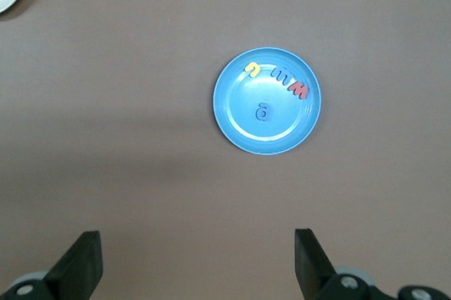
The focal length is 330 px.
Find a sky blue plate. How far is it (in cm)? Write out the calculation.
Pixel: (266, 96)
Edge pixels: (213, 101), (320, 101)
Apparent size = 320 − 213 = 107 px
Physical size ≈ 19.9 cm
Distance = focal length × physical size ÷ apparent size = 330 × 19.9 ÷ 107 = 61.4 cm
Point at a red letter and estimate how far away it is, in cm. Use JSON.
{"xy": [300, 90], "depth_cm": 61.5}
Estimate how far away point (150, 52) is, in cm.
61.7
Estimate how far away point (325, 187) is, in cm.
64.1
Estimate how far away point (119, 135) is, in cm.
63.1
